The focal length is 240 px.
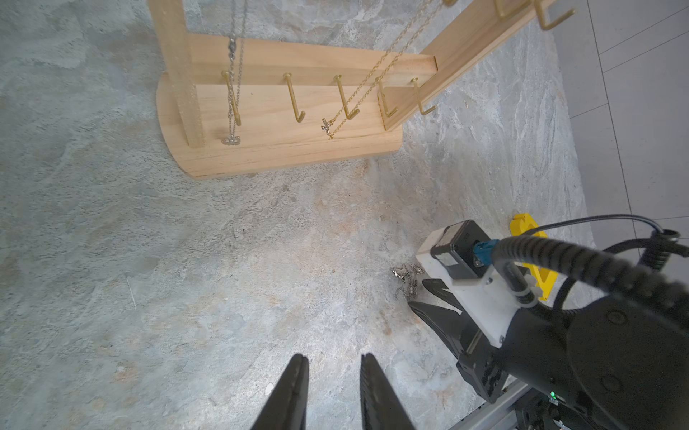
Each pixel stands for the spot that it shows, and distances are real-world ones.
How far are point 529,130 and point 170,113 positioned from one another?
0.559 metres

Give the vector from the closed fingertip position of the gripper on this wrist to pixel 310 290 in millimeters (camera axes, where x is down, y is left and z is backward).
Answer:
(10, 24, -144)

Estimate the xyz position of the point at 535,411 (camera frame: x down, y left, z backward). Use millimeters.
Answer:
(253, -294, -349)

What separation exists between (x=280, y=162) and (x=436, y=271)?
0.168 meters

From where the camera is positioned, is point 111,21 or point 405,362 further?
point 405,362

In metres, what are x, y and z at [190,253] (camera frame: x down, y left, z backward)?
(0.022, 0.119, -0.199)

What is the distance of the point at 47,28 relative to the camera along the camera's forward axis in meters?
0.175

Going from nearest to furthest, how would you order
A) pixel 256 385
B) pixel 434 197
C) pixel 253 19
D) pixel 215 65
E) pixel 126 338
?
pixel 215 65 → pixel 126 338 → pixel 256 385 → pixel 253 19 → pixel 434 197

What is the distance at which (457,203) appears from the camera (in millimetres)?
341

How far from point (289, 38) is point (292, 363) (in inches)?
11.45

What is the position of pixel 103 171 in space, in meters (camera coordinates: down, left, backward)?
(-0.039, 0.173, -0.180)

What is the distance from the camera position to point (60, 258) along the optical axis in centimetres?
16.6

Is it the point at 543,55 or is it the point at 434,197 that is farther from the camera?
the point at 543,55

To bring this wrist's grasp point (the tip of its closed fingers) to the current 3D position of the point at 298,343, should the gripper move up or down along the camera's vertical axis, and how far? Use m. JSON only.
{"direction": "down", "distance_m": 0.055}

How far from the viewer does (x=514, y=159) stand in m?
0.413

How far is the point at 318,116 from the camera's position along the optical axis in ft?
0.823

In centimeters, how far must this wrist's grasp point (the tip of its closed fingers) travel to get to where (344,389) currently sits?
18.3

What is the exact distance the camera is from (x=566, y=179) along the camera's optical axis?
484 millimetres

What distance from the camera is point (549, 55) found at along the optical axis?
0.506 meters

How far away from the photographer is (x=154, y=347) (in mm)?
184

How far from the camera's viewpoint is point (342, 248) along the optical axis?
0.846ft

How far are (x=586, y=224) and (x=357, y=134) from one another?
1.824 ft

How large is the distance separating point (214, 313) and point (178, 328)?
26mm

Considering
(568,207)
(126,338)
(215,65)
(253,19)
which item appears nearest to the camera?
(215,65)

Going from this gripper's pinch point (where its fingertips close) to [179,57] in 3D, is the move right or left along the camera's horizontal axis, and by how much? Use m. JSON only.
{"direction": "left", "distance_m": 0.074}

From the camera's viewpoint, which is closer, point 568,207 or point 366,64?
point 366,64

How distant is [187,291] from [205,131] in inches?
4.94
